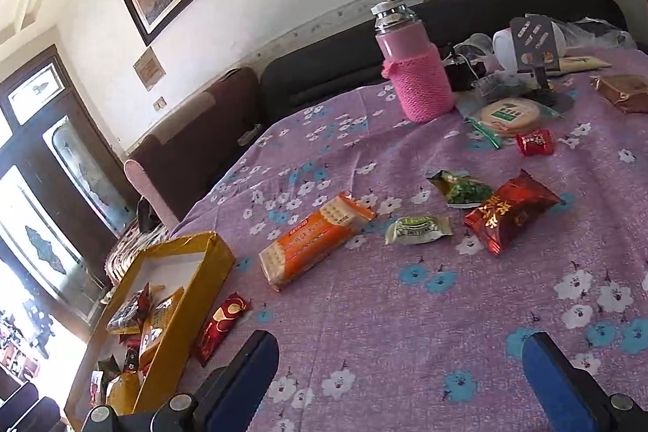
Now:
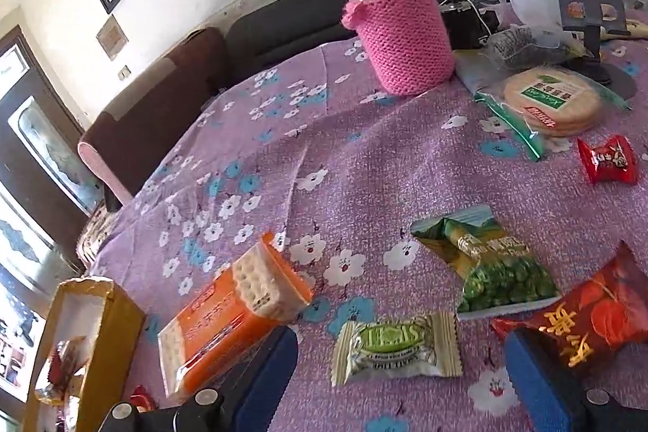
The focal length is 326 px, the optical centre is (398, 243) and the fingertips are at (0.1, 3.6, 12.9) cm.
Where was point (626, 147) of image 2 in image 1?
[546, 134]
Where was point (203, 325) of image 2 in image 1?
[299, 239]
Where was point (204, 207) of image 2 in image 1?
[285, 190]
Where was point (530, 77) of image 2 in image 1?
[498, 105]
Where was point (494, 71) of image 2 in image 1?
[478, 103]
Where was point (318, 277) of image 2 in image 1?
[374, 212]
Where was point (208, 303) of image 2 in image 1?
[302, 228]
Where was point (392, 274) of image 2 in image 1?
[416, 205]
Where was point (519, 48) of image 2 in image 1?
[493, 87]
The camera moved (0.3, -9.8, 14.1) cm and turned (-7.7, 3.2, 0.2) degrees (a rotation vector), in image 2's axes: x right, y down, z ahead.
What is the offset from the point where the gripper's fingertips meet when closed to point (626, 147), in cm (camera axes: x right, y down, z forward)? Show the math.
In image 1: (546, 134)
Lens distortion: too large to triangulate
Depth by eye ~ 15.1 cm
Right of the camera ~ 13.4 cm
Down from the camera ~ -5.6 cm
Offset = (right, down, depth) - fingertips = (13.4, -5.6, 15.1) - (0.1, 3.6, 12.9) = (13.3, -9.2, 2.2) cm
Between the fingers? no
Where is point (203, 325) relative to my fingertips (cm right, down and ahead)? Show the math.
In image 1: (299, 239)
Lens distortion: too large to triangulate
Depth by eye ~ 17.1 cm
Right of the camera ~ -12.1 cm
Down from the camera ~ 5.1 cm
Offset = (right, down, depth) - fingertips = (-12.1, 5.1, 17.1) - (0.1, 3.6, 12.9) = (-12.2, 1.5, 4.2) cm
Between the fingers? no
